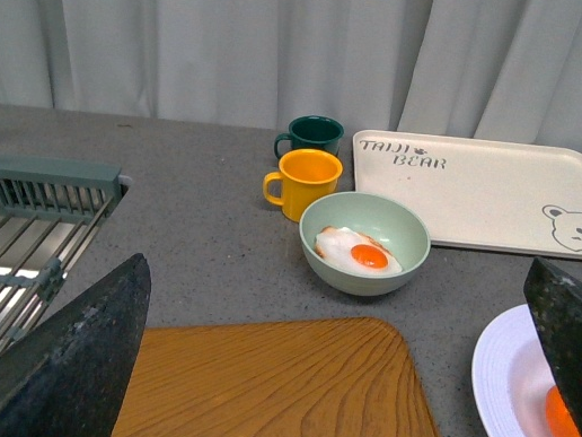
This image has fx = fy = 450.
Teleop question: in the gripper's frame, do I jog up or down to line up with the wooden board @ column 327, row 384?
down
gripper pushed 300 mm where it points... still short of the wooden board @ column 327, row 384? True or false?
False.
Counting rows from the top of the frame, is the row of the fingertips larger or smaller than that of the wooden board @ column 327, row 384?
Smaller.
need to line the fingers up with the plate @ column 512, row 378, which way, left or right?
right
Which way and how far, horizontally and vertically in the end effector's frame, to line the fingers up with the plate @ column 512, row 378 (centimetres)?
right: 17.2, down: 25.4
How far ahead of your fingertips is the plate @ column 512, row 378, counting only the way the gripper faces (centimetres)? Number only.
16.2
